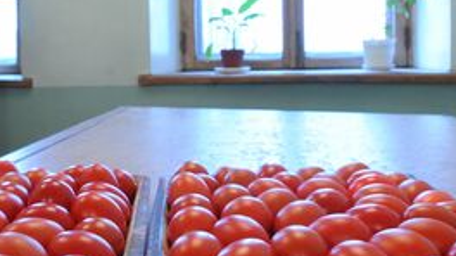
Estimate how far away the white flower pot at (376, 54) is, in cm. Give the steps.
Edge pixels: (362, 54), (395, 54)
Actual size ~ 15.2 cm
Size in pixels = 395 - 362 = 33 px
Focal length ~ 680 px
Distance = focal length * actual size / size in pixels = 680 * 15.2 / 33 = 313.2 cm
